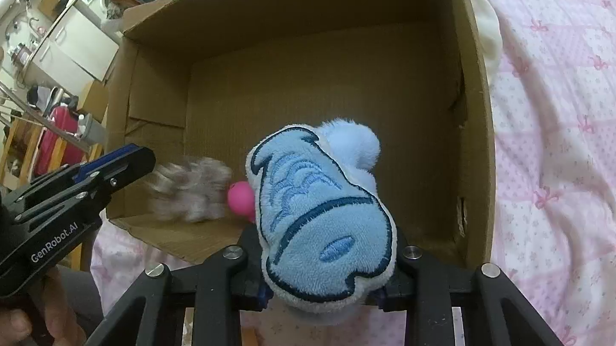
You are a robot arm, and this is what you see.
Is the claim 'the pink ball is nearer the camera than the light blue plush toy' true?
no

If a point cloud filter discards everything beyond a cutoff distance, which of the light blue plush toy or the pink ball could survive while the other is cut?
the light blue plush toy

